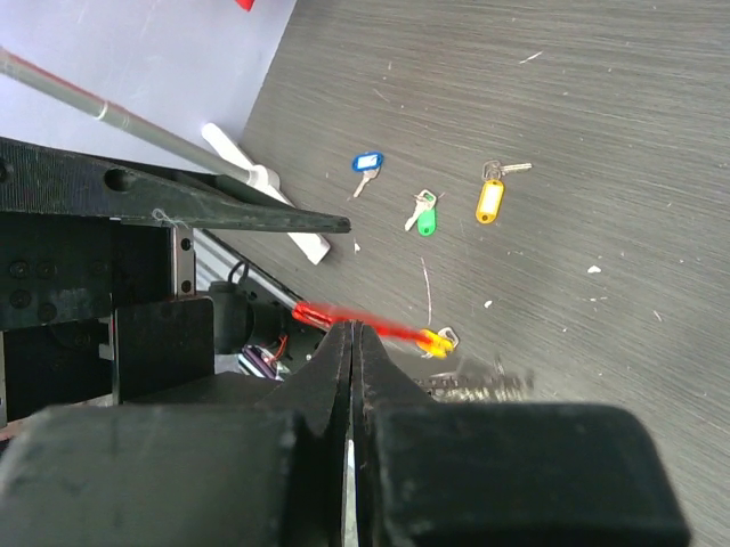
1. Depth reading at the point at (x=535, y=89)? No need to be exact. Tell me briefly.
The depth of the point at (x=535, y=89) is 47cm.
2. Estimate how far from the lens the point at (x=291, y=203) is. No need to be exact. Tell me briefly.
The distance from the camera to the point at (x=291, y=203) is 66cm.
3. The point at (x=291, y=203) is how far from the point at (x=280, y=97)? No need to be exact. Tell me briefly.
Straight-line distance, the point at (x=280, y=97) to the point at (x=291, y=203): 19cm.
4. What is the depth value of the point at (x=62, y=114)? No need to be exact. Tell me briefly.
Along the camera's viewing axis, the point at (x=62, y=114) is 61cm out.
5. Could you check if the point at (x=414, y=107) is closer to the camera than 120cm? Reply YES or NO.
YES
